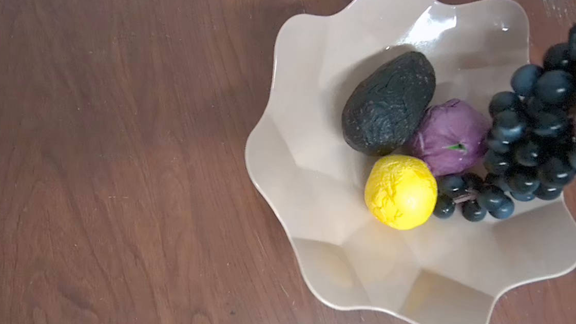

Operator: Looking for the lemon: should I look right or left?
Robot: right
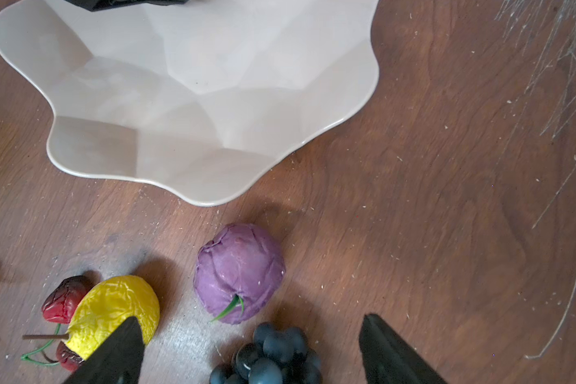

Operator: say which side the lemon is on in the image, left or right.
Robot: left
